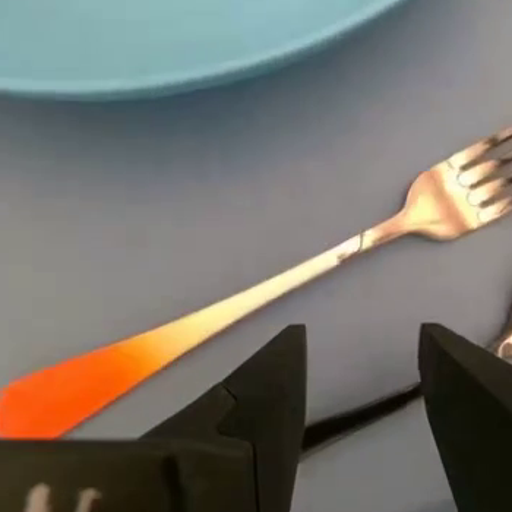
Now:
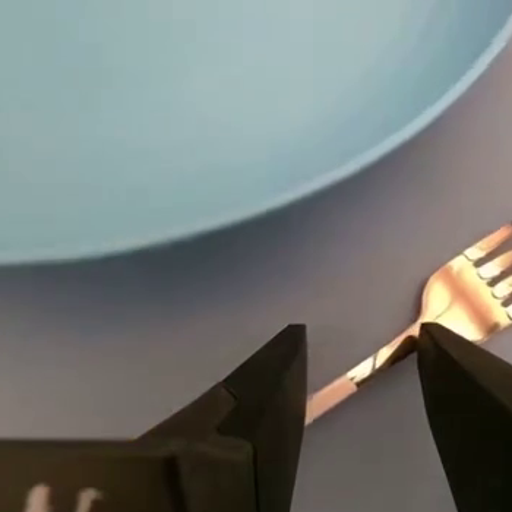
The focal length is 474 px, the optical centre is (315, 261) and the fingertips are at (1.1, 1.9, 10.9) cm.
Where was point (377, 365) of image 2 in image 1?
[363, 245]
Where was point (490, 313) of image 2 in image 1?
[464, 216]
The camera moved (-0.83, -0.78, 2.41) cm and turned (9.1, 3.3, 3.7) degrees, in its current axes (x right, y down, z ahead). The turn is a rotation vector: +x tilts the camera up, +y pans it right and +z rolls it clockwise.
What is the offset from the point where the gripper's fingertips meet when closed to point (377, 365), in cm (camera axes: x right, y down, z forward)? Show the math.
Match in image 1: (363, 245)
Lens distortion: small
Without the rotation = (363, 245) rotated by (-9.1, -3.3, -3.7) degrees = (337, 318)
Disparity in y = 318 - 365 = -47 px
Pixels from centre = 318 - 261 = 57 px
Depth = (focal length × move down - pixels from centre × move ahead) / disparity = (474 × (-0.78) - 57 × 2.41) / (-47) = (-369.72 - 137.37) / (-47) = -507.09 / (-47) = 10.8 cm
Right of the camera = (x - centre x) × depth / focal length = (377 - 315) × 10.8 / 474 = 1.4 cm
Down from the camera = (y - centre y) × depth / focal length = (365 - 261) × 10.8 / 474 = 2.4 cm
From the fingertips = (right, down, depth) - fingertips = (1.4, 2.4, 10.8) - (1.1, 1.9, 10.9) = (0.3, 0.5, -0.1) cm
Between the fingers? yes
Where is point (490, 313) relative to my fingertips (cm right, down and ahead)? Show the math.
Match in image 1: (464, 216)
Lens distortion: small
Without the rotation = (464, 216) rotated by (-9.1, -3.3, -3.7) degrees = (433, 283)
Disparity in x = 433 - 490 = -57 px
Pixels from centre = 433 - 315 = 118 px
Depth = (focal length × move right - pixels from centre × move ahead) / disparity = (474 × (-0.83) - 118 × 2.41) / (-57) = (-393.42 - 284.38) / (-57) = -677.8 / (-57) = 11.9 cm
Right of the camera = (x - centre x) × depth / focal length = (490 - 315) × 11.9 / 474 = 4.4 cm
Down from the camera = (y - centre y) × depth / focal length = (313 - 261) × 11.9 / 474 = 1.3 cm
From the fingertips = (right, down, depth) - fingertips = (4.4, 1.3, 11.9) - (1.1, 1.9, 10.9) = (3.3, -0.6, 1.0) cm
Between the fingers? maybe
